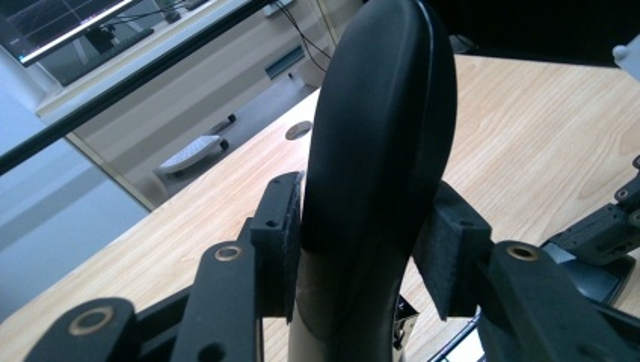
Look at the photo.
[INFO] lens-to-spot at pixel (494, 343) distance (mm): 65
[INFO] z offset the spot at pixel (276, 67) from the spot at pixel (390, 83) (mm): 1493
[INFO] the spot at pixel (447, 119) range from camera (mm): 74
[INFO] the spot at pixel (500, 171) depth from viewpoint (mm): 316
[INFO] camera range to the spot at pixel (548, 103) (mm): 351
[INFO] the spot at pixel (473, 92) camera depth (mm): 420
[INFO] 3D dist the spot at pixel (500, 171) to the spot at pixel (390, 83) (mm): 293
